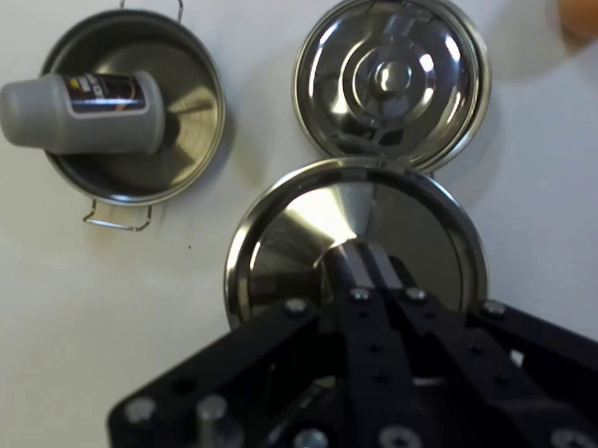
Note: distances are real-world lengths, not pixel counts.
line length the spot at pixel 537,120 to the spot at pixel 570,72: 30 mm
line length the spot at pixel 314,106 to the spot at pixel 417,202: 77 mm
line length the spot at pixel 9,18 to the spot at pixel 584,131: 329 mm
